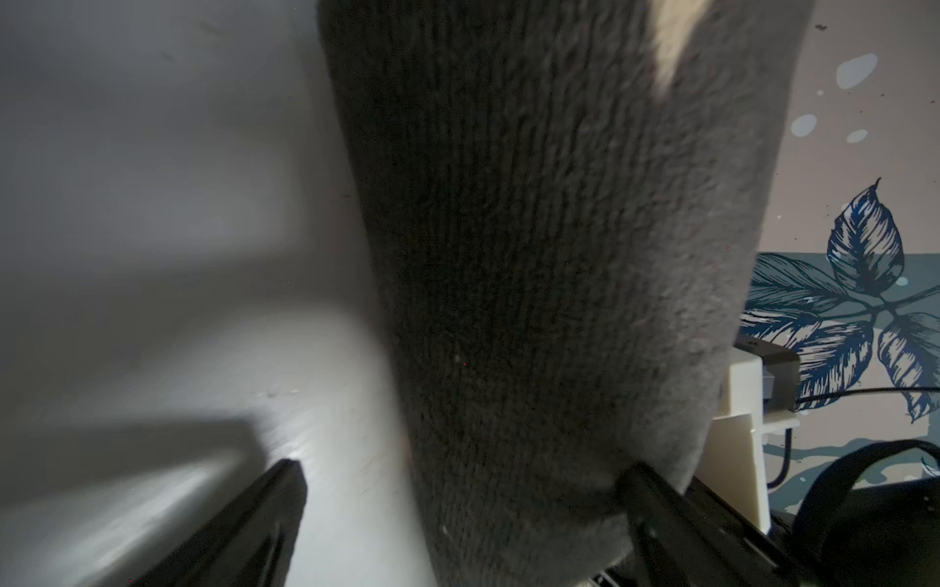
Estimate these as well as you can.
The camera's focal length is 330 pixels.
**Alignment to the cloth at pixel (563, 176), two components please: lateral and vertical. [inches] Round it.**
1 in to the right, 3 in up

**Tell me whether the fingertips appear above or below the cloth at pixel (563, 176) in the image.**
below

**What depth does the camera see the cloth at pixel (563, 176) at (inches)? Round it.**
approx. 2 in

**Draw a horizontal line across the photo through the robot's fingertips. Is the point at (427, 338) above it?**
yes

